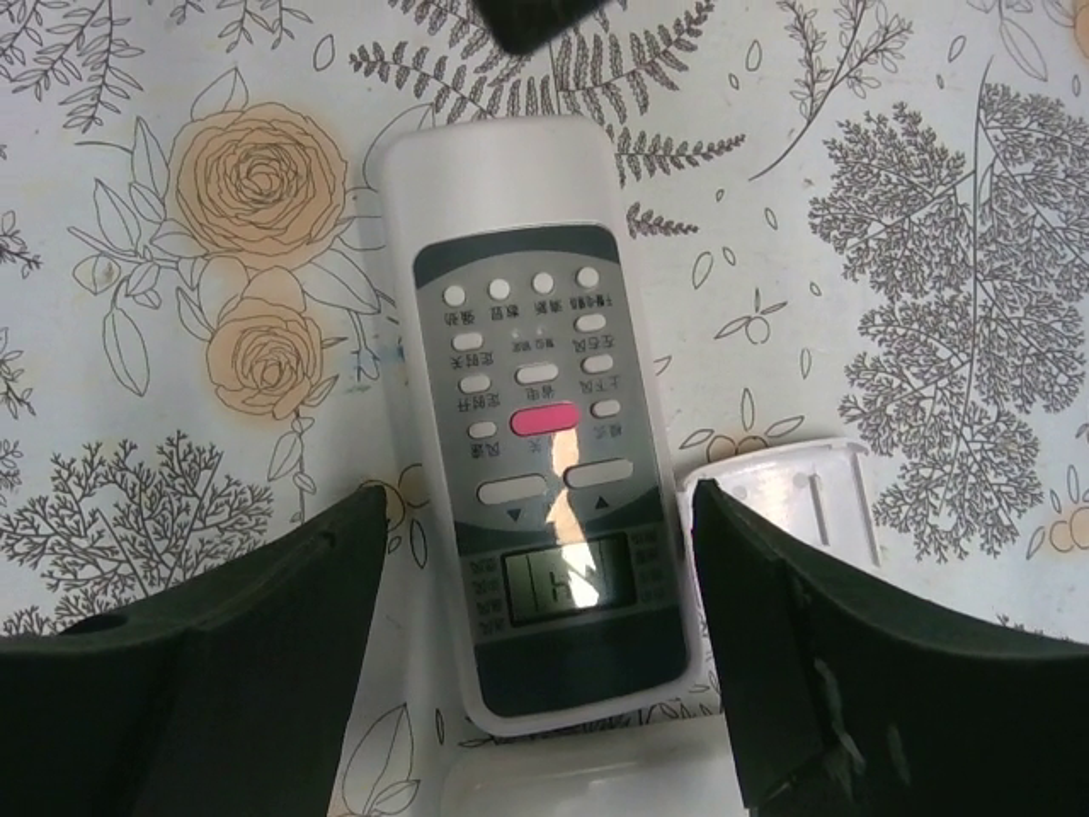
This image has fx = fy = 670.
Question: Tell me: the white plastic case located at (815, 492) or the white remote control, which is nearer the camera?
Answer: the white remote control

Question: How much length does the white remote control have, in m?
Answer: 0.131 metres

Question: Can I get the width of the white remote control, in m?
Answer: 0.051 metres

